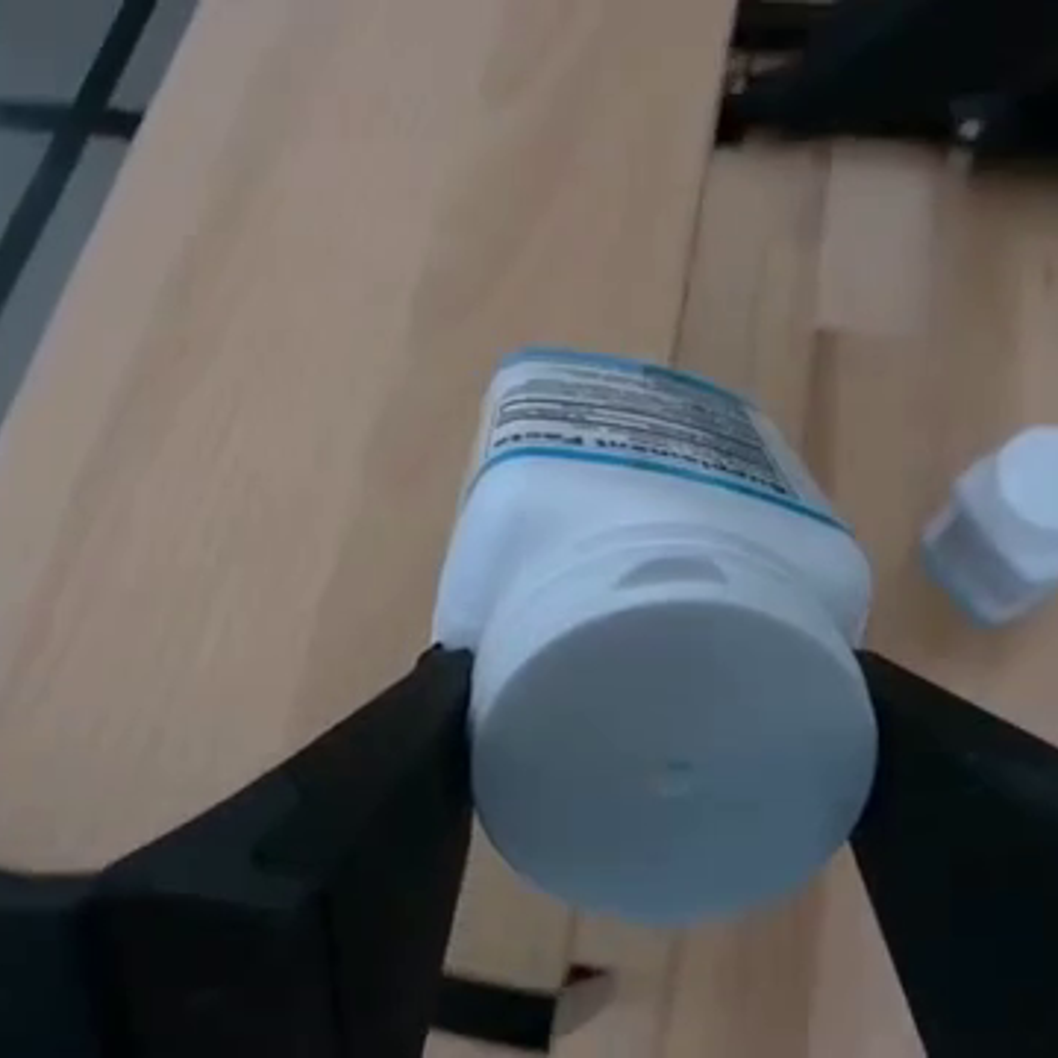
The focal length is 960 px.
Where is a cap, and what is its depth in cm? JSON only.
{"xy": [674, 747], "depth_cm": 9.0}
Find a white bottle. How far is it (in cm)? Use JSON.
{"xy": [653, 589], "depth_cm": 8.9}
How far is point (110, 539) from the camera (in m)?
0.26
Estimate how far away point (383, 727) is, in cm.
8.3
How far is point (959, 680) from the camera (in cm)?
37.3
